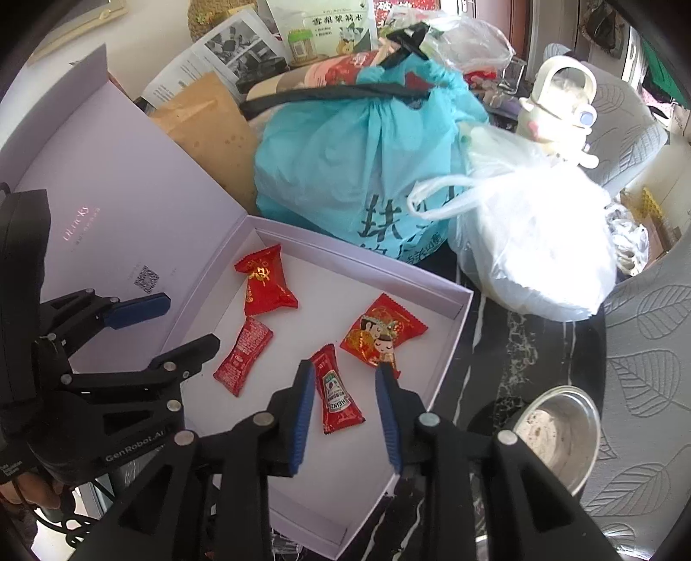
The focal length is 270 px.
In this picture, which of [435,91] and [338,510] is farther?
[338,510]

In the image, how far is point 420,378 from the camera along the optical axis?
0.691 ft

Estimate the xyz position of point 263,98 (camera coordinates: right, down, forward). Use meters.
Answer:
(-0.055, -0.137, 0.139)

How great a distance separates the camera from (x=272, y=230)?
25.1cm

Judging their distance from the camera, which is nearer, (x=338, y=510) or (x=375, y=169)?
(x=375, y=169)

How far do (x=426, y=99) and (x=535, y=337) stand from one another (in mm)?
229

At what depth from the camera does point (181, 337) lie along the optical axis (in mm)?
220

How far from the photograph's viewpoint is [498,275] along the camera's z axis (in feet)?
0.523

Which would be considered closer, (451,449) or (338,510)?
(451,449)

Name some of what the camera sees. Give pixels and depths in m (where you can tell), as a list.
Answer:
- pale lilac box (457, 314)
- brown envelope (207, 125): 0.179 m
- white plastic bag (536, 241): 0.143 m
- dark marble table (505, 345): 0.211 m
- metal bowl (561, 436)
- teal plastic bag (358, 164): 0.153 m

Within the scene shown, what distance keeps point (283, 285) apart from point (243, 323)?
0.058 meters

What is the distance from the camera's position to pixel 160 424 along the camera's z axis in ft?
0.250

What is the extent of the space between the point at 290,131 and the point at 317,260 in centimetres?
13.0

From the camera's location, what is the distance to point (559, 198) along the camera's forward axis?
0.136m

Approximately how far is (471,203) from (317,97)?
0.124 m

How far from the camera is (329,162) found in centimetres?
15.6

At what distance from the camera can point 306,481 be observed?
0.189m

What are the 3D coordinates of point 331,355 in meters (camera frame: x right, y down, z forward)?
(-0.010, 0.049, 0.224)
